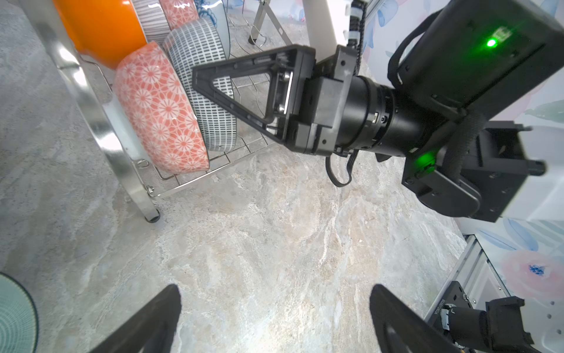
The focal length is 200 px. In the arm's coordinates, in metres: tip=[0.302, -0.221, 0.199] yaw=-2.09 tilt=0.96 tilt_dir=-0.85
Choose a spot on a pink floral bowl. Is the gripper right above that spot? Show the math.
Pink floral bowl: pixel (147, 86)
Spot straight below the gripper: (213, 283)
Error right in the image ~ -0.085 m
Error up in the image ~ 0.129 m
Image right, in the arm's axes = (cos(yaw), sin(yaw)) = (cos(-2.09), sin(-2.09)) = (-0.496, -0.868)
Image up, in the arm's axes = (-sin(yaw), cos(yaw)) = (0.868, -0.496)
Move = error right * image right + error up * image up = -0.085 * (-0.496, -0.868) + 0.129 * (0.868, -0.496) = (0.154, 0.010) m
New position = tip + move = (0.302, -0.221) + (0.154, 0.010) = (0.456, -0.211) m
Distance to move = sqrt(0.154**2 + 0.010**2) = 0.154 m
Lined up (within 0.02 m)? 0.154 >= 0.02, so no
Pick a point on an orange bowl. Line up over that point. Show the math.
Orange bowl: pixel (102, 26)
Spot straight below the gripper: (213, 283)
Error right in the image ~ -0.137 m
Error up in the image ~ 0.198 m
Image right, in the arm's axes = (cos(yaw), sin(yaw)) = (cos(-2.09), sin(-2.09)) = (-0.496, -0.868)
Image up, in the arm's axes = (-sin(yaw), cos(yaw)) = (0.868, -0.496)
Move = error right * image right + error up * image up = -0.137 * (-0.496, -0.868) + 0.198 * (0.868, -0.496) = (0.240, 0.021) m
New position = tip + move = (0.302, -0.221) + (0.240, 0.021) = (0.542, -0.200) m
Distance to move = sqrt(0.240**2 + 0.021**2) = 0.241 m
Lined up already (within 0.02 m)? 0.241 >= 0.02, so no
